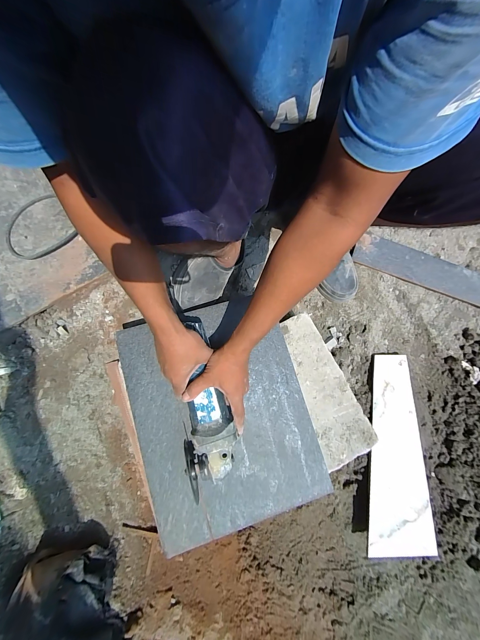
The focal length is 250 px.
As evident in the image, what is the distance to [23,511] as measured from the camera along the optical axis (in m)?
0.47

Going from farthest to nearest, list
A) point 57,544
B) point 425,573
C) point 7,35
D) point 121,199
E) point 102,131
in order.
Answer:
point 425,573 → point 57,544 → point 121,199 → point 102,131 → point 7,35

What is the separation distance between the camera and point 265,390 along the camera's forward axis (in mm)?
480

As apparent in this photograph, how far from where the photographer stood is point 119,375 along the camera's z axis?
522mm

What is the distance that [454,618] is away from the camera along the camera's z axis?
1.739 feet

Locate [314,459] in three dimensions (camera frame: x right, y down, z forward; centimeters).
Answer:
(14.0, 26.1, 47.0)

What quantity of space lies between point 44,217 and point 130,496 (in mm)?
628

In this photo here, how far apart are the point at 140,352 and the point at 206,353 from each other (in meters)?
0.15

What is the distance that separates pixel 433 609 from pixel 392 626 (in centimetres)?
9.9

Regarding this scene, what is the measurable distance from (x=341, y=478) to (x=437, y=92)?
647 mm

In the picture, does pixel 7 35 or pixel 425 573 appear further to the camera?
pixel 425 573

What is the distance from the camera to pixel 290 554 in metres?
0.53

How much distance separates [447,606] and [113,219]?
0.97 meters

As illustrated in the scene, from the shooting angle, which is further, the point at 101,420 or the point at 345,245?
the point at 101,420

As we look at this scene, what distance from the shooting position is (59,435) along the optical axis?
1.607 ft

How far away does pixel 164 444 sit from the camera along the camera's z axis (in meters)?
0.45

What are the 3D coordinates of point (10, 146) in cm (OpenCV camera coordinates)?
(-21.2, -16.0, 23.1)

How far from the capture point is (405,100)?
0.17 m

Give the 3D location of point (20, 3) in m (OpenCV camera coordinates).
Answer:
(-0.137, -0.198, 0.156)

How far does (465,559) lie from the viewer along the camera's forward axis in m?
0.55

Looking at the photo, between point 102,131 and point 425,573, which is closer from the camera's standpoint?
point 102,131

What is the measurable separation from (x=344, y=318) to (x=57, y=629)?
78.8 centimetres

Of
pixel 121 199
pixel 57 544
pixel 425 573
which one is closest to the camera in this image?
pixel 121 199
